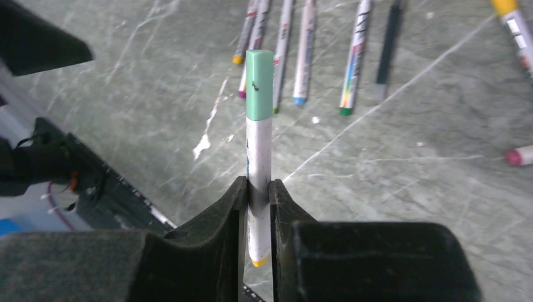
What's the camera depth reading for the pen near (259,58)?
11 cm.
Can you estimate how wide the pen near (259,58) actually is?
1 cm.
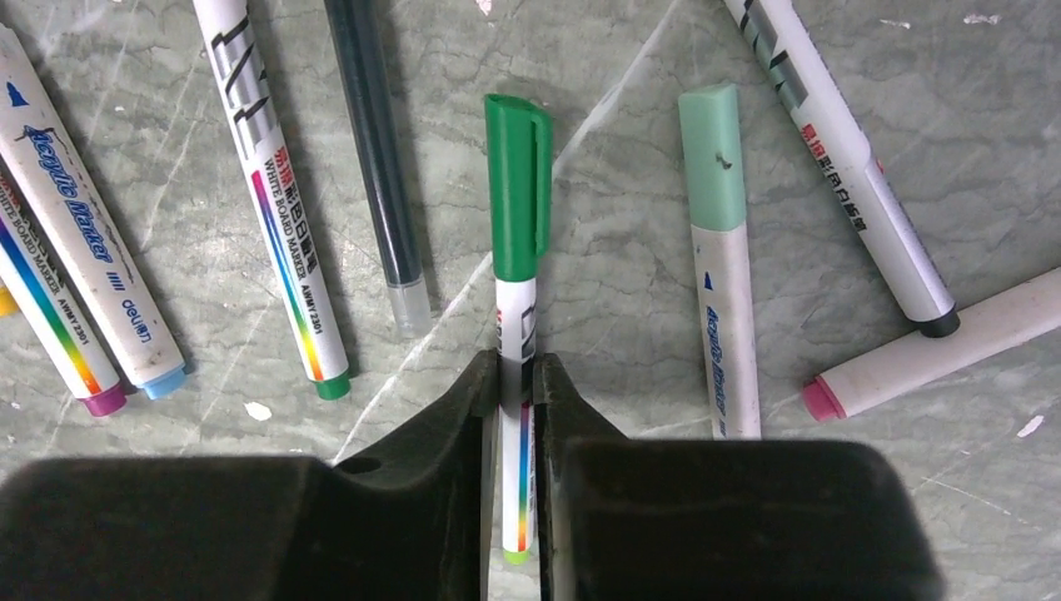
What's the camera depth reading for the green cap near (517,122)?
11 cm.
